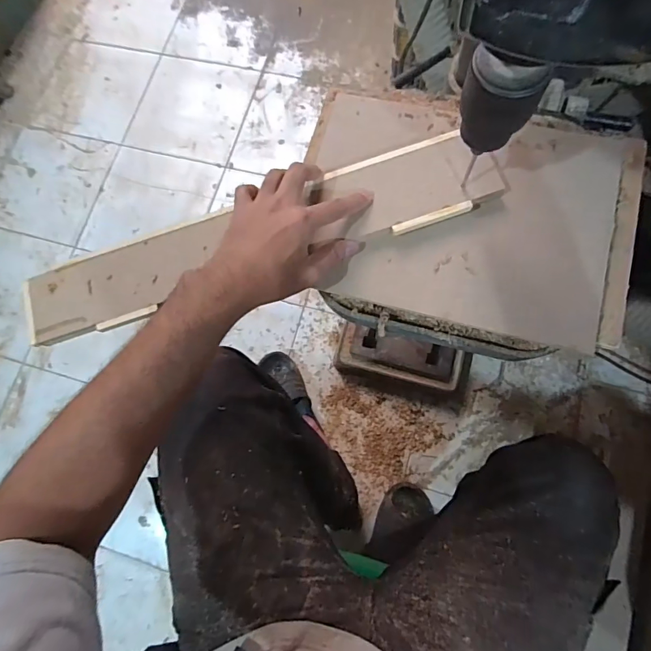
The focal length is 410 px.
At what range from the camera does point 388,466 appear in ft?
2.742

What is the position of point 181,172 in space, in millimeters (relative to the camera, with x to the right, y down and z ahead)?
(-369, -392, 1053)

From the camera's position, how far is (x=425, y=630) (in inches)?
16.23

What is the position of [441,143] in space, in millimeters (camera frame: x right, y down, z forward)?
(109, -170, 384)

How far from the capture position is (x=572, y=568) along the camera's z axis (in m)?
0.430

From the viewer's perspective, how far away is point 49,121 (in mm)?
1136

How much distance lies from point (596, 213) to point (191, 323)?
0.363 m

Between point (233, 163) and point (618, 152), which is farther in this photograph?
point (233, 163)

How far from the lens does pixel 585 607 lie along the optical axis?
420mm

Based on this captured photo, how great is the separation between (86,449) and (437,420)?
27.66 inches

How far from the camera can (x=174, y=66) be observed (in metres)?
1.138

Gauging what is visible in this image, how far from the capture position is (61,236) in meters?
1.049

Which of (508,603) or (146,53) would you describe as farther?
(146,53)

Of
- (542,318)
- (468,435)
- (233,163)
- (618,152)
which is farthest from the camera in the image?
(233,163)

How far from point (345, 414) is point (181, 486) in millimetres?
465

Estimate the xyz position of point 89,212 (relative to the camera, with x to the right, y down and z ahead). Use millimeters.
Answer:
(-603, -289, 1051)

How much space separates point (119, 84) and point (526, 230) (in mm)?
1231

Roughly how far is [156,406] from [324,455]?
39.6 centimetres

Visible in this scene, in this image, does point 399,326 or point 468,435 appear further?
point 468,435

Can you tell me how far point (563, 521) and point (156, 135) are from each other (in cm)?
119.0

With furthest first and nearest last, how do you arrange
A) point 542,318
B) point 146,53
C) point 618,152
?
point 146,53 → point 618,152 → point 542,318

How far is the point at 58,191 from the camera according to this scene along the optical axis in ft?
3.528

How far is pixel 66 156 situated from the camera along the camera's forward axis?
3.570 ft
